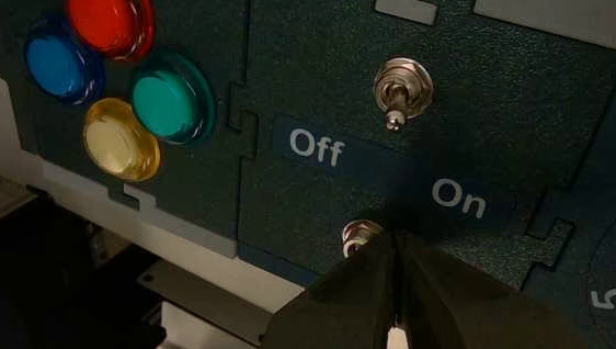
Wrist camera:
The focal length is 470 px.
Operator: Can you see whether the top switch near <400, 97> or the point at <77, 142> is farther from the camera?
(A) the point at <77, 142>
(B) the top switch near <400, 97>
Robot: A
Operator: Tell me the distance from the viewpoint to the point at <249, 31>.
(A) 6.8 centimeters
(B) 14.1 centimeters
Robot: B
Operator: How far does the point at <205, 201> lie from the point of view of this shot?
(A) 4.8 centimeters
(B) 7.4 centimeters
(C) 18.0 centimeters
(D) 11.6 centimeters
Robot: C
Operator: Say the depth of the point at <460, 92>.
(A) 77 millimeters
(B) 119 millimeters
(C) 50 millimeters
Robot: B
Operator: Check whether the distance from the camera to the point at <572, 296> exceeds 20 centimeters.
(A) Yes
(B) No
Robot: B
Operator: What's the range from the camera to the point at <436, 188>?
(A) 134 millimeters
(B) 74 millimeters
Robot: A
